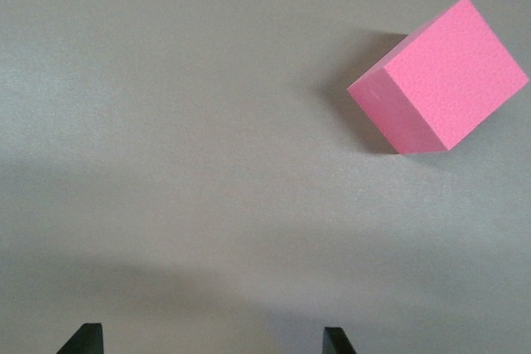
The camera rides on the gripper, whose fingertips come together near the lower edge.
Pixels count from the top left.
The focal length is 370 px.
<question>Based on the wrist camera, what up or down move of the end effector aligns it with the red-pink block @ 451,73? Measure in mm. Just the number. Use signs: + is down.</question>
<answer>-127</answer>
<question>Would you say the red-pink block @ 451,73 is left or right of the gripper?</question>
<answer>right</answer>
<question>Approach-axis distance from fingertips to the red-pink block @ 451,73, please. Measure in mm. Just the number.</question>
<answer>42</answer>
